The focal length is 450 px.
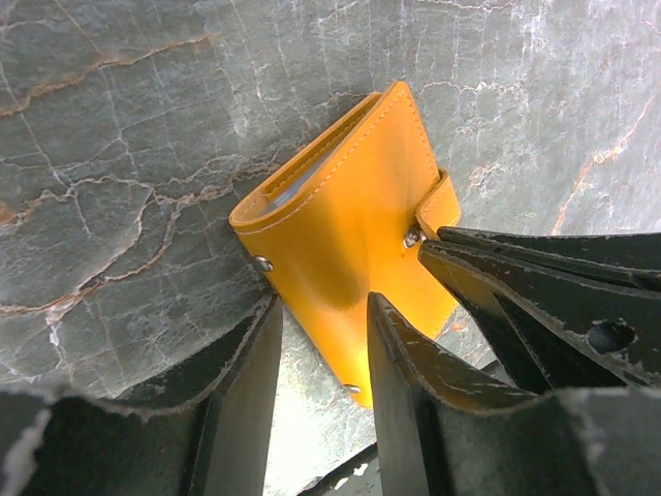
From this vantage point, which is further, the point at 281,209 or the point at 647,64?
the point at 647,64

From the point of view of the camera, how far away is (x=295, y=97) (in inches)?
5.45

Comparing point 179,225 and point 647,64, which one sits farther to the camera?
point 647,64

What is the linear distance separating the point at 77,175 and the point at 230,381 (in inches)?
2.51

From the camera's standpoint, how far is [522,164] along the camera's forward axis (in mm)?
242

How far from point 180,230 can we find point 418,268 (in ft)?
0.301

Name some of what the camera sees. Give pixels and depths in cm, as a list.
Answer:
- small orange-tan folding card holder (346, 228): 13.8 cm

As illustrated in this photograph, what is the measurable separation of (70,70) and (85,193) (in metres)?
0.028

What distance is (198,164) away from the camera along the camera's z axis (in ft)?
0.404

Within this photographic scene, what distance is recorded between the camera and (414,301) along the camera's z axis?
0.177 metres

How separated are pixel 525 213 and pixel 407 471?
217 millimetres

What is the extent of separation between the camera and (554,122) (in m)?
0.255

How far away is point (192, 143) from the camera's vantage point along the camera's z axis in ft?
0.395

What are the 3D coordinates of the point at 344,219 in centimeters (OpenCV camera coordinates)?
(0.4, -0.9, 13.7)

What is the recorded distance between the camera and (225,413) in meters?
0.070

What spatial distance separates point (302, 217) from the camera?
0.412ft

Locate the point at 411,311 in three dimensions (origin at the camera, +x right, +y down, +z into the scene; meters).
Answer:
(0.032, 0.025, 0.177)

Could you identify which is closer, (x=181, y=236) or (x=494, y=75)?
(x=181, y=236)
